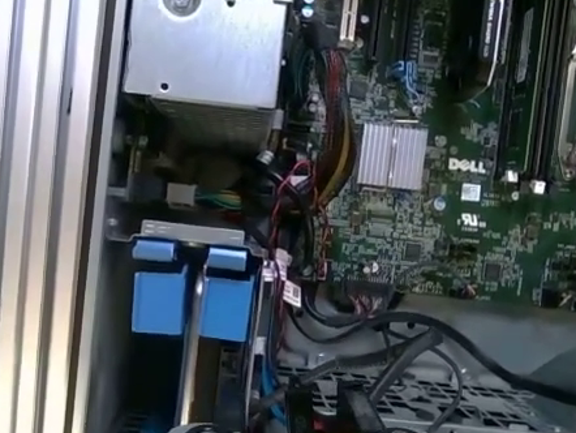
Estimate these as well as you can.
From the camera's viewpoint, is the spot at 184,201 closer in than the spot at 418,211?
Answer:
Yes.
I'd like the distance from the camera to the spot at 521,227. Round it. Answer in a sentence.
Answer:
The camera is separated from the spot at 521,227 by 38 centimetres.
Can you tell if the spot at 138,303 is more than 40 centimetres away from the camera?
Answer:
No.
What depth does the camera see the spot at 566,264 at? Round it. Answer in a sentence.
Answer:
From the viewpoint of this photo, the spot at 566,264 is 38 centimetres away.
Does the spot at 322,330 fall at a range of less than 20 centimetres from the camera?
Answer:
No.
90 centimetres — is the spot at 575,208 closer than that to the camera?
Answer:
Yes.
